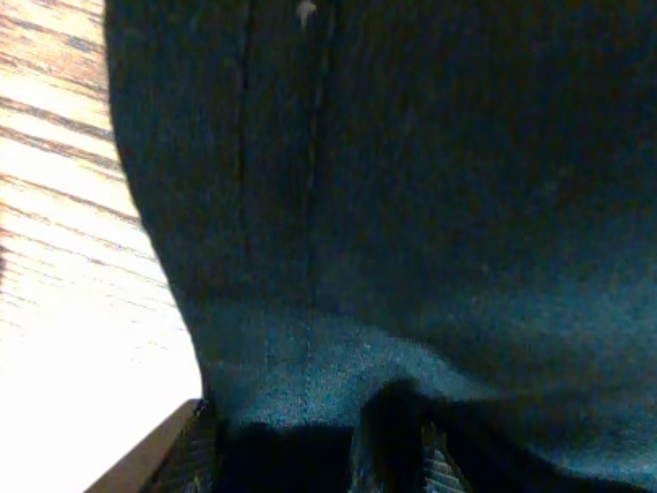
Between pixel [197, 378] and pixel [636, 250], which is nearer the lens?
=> Pixel [636, 250].
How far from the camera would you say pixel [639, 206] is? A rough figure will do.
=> 7 centimeters.
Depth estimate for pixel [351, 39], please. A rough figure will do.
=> 6 centimeters.
